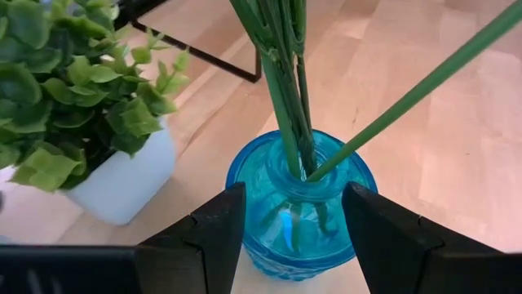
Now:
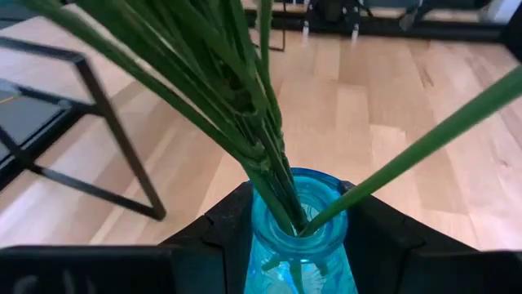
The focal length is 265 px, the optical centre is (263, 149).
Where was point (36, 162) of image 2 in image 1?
[139, 20]
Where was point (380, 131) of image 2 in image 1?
[491, 56]
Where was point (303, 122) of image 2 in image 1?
[403, 34]
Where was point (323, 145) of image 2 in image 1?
[424, 56]
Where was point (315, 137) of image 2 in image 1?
[415, 48]
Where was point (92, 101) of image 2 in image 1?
out of view
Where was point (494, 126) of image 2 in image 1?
out of view
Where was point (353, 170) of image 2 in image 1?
[456, 82]
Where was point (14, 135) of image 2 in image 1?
out of view
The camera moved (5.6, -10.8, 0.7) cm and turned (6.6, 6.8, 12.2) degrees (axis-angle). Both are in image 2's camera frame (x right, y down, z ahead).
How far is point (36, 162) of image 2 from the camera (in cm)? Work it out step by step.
Same point in image 1: (139, 20)
Lens distortion: small
Without the rotation = (139, 20) rotated by (-6.6, -6.8, -12.2) degrees = (82, 81)
Shift in y = 81 − 162 = -81 px
Pixels from centre = 81 − 149 = -68 px
Depth = (focal length × move down − pixels from centre × move ahead) / shift = (265 × (-10.8) − (-68) × 0.7) / (-81) = (-2862 − (-47.6)) / (-81) = -2814.4 / (-81) = 34.7 cm
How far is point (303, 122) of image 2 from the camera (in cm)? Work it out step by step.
Same point in image 1: (403, 34)
Lens distortion: small
Without the rotation = (403, 34) rotated by (-6.6, -6.8, -12.2) degrees = (339, 52)
Shift in y = 52 − 122 = -70 px
Pixels from centre = 52 − 149 = -97 px
Depth = (focal length × move down − pixels from centre × move ahead) / shift = (265 × (-10.8) − (-97) × 0.7) / (-70) = (-2862 − (-67.9)) / (-70) = -2794.1 / (-70) = 39.9 cm
